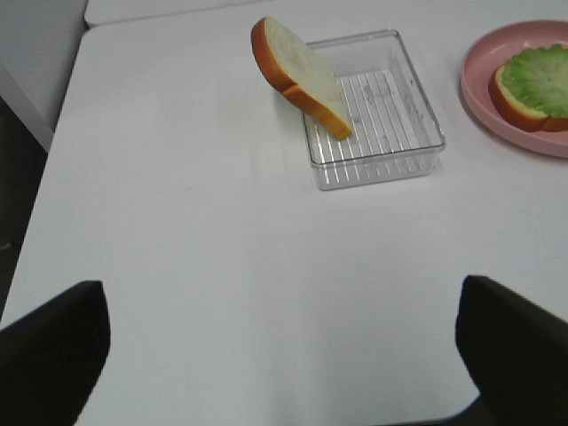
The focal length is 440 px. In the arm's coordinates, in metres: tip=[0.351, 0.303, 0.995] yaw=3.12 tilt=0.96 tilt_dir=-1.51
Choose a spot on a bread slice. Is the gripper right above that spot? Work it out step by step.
Bread slice: at (295, 70)
Going straight down, the gripper lands at: (313, 424)
Offset right in the image ≈ -0.005 m
Offset up in the image ≈ 0.308 m
Image right, in the arm's axes = (cos(yaw), sin(yaw)) = (cos(3.12), sin(3.12)) = (-1.000, 0.022)
Image up, in the arm's axes = (-sin(yaw), cos(yaw)) = (-0.022, -1.000)
Move = offset right * image right + offset up * image up = -0.005 * (-1.000, 0.022) + 0.308 * (-0.022, -1.000) = (-0.002, -0.308) m
New position = tip + move = (0.351, 0.303) + (-0.002, -0.308) = (0.349, -0.005) m
Length of the move = sqrt((-0.002)^2 + (-0.308)^2) = 0.308 m
Lined up (within 0.02 m)? 0.308 >= 0.02, so no
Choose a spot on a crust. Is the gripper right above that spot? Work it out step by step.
Crust: at (271, 70)
Going straight down, the gripper lands at: (313, 424)
Offset right in the image ≈ -0.027 m
Offset up in the image ≈ 0.291 m
Image right, in the arm's axes = (cos(yaw), sin(yaw)) = (cos(3.12), sin(3.12)) = (-1.000, 0.022)
Image up, in the arm's axes = (-sin(yaw), cos(yaw)) = (-0.022, -1.000)
Move = offset right * image right + offset up * image up = -0.027 * (-1.000, 0.022) + 0.291 * (-0.022, -1.000) = (0.021, -0.292) m
New position = tip + move = (0.351, 0.303) + (0.021, -0.292) = (0.372, 0.011) m
Length of the move = sqrt(0.021^2 + (-0.292)^2) = 0.293 m
Lined up (within 0.02 m)? 0.293 >= 0.02, so no
